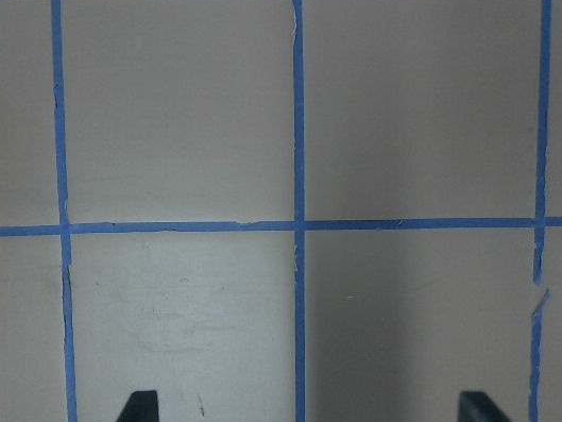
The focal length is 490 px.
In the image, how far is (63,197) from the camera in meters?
0.50

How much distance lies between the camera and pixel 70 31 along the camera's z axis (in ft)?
1.61

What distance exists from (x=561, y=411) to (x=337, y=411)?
0.23 meters

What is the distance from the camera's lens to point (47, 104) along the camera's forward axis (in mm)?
495

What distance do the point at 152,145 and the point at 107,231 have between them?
100 millimetres

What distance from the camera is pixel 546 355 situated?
51.1 cm

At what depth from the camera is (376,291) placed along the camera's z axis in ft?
1.66

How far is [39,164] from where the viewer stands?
1.634 ft

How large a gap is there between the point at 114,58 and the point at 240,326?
11.82 inches

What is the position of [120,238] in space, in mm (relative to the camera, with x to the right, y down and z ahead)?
(-165, 28, 502)

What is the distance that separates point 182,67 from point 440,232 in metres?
0.31

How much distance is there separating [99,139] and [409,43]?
0.33 meters

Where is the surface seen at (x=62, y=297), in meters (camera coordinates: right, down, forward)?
(-0.228, 0.090, 0.504)

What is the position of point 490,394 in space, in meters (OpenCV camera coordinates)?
(0.217, 0.191, 0.512)

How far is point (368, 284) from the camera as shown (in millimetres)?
506

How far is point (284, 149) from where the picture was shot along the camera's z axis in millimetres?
499

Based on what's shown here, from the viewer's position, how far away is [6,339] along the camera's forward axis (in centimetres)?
50.5

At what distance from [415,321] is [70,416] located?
1.235ft
